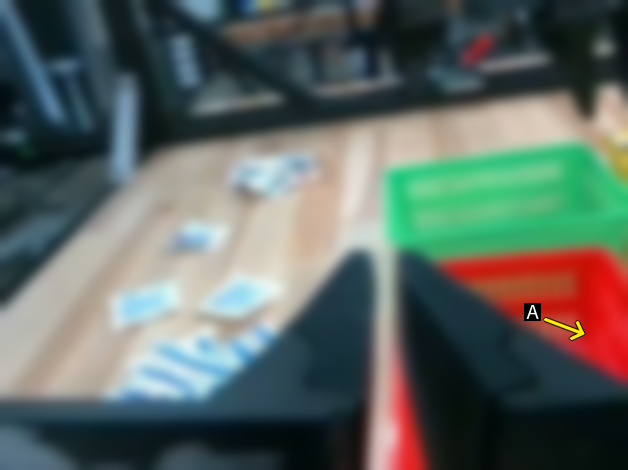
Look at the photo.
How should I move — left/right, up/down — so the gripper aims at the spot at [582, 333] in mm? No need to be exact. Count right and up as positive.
118, -124
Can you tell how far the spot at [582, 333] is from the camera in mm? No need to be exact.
305
